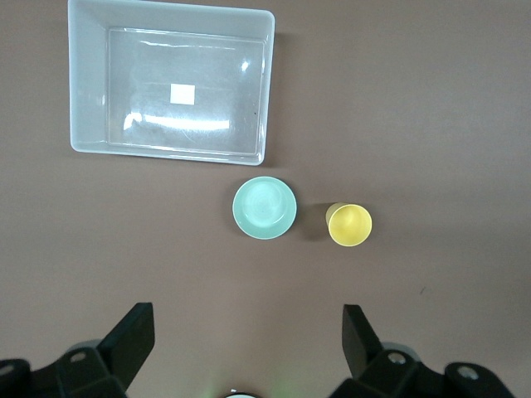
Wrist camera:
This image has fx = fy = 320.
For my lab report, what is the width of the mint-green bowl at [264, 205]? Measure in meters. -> 0.123 m
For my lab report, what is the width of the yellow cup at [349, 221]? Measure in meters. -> 0.076 m
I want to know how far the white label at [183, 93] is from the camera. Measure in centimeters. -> 60.7 cm
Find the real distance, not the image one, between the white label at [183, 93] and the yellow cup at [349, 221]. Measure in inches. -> 15.7 in
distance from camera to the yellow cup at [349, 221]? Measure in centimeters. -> 61.0 cm
